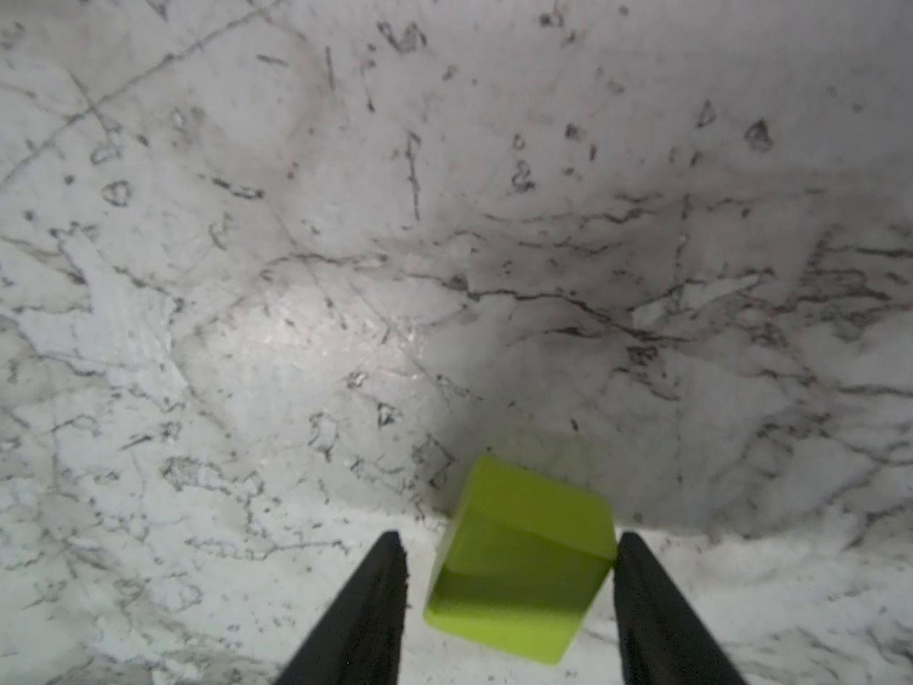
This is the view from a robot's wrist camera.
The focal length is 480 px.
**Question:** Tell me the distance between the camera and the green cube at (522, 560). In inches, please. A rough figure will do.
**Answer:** 3 inches

